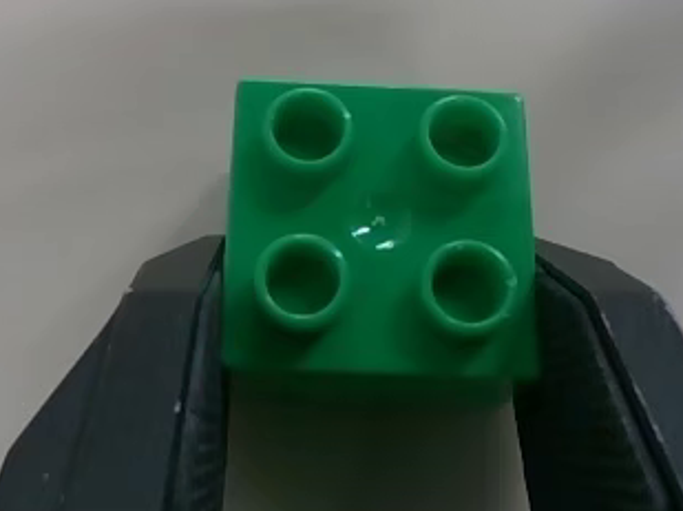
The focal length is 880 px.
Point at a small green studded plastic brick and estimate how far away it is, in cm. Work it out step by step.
Pixel: (381, 246)
Opposite edges: (376, 397), (390, 90)
Size in the image = sqrt((390 - 376)^2 + (397 - 90)^2) = 307 px
Physical size: about 3.3 cm
Depth = focal length * physical size / size in the image = 880 * 3.3 / 307 = 9.5 cm
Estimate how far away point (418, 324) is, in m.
0.085
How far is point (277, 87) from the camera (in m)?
0.096
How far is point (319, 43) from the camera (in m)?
0.108
